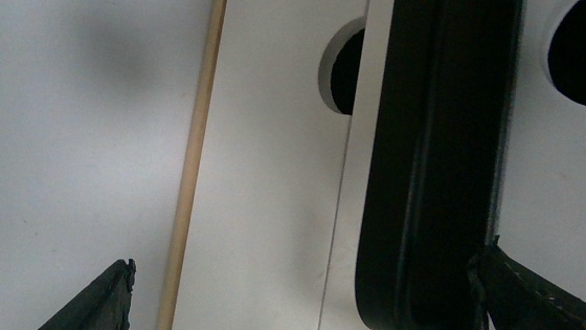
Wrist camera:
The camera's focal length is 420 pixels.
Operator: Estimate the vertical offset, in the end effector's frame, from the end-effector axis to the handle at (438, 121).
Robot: Shift 2.9 cm up.
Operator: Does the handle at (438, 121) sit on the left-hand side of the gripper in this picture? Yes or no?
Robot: No.
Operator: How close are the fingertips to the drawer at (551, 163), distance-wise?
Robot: Roughly 7.5 cm.
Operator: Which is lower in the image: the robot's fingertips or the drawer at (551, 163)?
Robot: In the image, the robot's fingertips appear lower than the drawer at (551, 163).
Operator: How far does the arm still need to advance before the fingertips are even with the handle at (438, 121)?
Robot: 1.9 cm from the fingertips.
